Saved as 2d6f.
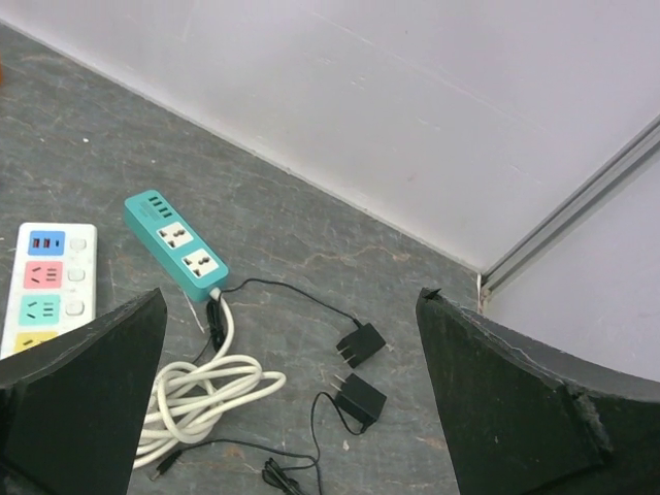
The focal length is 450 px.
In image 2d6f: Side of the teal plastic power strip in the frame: left.
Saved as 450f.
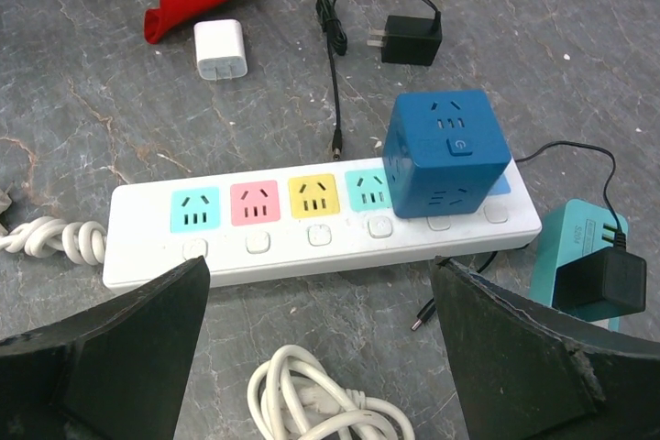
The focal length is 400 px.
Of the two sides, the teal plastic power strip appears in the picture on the right.
